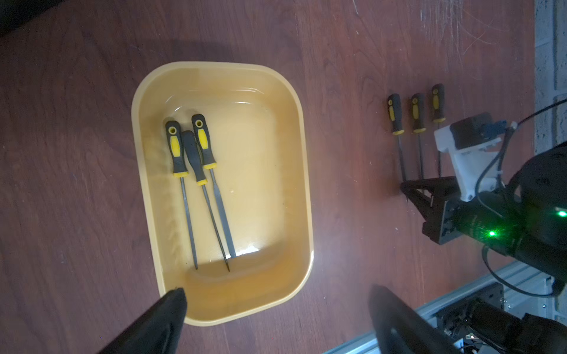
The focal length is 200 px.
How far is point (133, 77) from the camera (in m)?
0.230
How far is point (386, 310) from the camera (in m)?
0.080
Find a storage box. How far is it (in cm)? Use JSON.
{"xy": [264, 184], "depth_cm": 28.1}
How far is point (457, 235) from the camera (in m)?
0.278
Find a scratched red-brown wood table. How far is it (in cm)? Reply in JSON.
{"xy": [77, 123], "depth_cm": 21.7}
